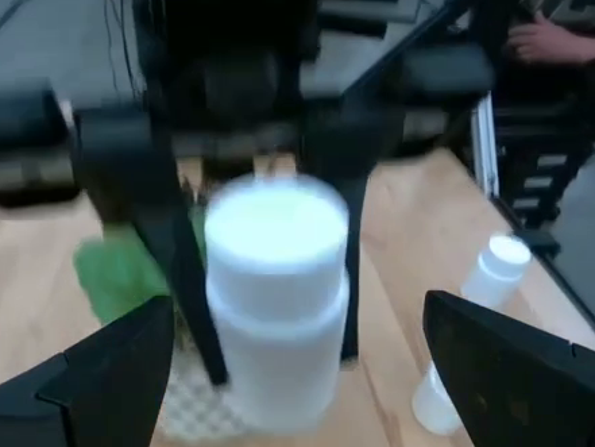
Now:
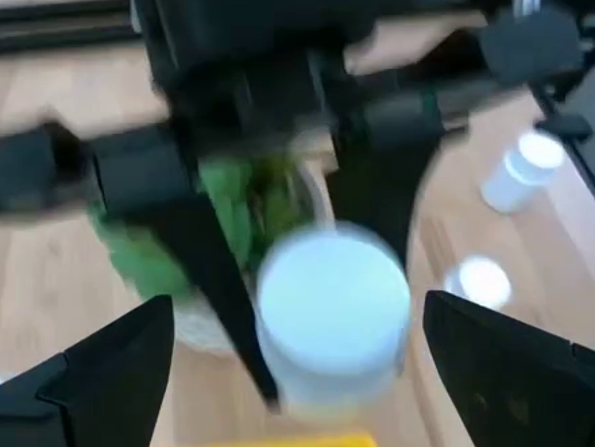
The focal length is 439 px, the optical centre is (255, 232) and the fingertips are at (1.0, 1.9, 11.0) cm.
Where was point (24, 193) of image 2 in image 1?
[17, 154]
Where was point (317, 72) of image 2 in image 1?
[274, 74]
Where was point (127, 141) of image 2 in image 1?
[107, 112]
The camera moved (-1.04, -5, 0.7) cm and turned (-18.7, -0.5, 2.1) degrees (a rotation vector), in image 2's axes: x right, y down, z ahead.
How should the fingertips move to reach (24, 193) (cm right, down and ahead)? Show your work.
In image 1: (17, 154)
Lens distortion: small
With the camera's turn undone = (17, 154) rotated by (18.7, 0.5, -2.1) degrees = (-12, 2)
Disparity in y = 2 - 193 = -191 px
Pixels from centre = 2 - 232 = -230 px
Depth = (focal length * move down - pixels from centre * move ahead) / disparity = (439 * (-5) - (-230) * 0.7) / (-191) = (-2195 - (-161)) / (-191) = -2034 / (-191) = 10.6 cm
Right of the camera = (x - centre x) * depth / focal length = (24 - 255) * 10.6 / 439 = -5.6 cm
Down from the camera = (y - centre y) * depth / focal length = (193 - 232) * 10.6 / 439 = -0.9 cm
Offset = (right, down, depth) - fingertips = (-5.6, -0.9, 10.6) - (1.0, 1.9, 11.0) = (-6.6, -2.8, -0.4) cm
Would the fingertips close on that exact spot? no
